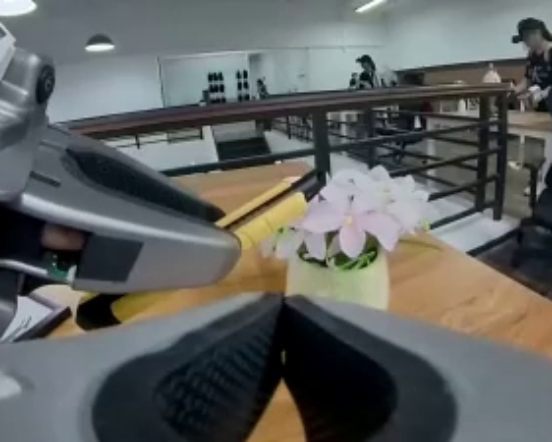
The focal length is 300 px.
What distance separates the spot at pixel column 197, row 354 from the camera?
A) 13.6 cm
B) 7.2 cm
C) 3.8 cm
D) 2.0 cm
B)
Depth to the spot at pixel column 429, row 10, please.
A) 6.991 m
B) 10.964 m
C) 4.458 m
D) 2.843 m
C)
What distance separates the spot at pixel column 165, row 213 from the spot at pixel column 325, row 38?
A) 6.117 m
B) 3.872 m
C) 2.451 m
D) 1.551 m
A)
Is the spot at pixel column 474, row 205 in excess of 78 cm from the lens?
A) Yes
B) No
A)
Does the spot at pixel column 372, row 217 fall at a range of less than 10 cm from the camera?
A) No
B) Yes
A)
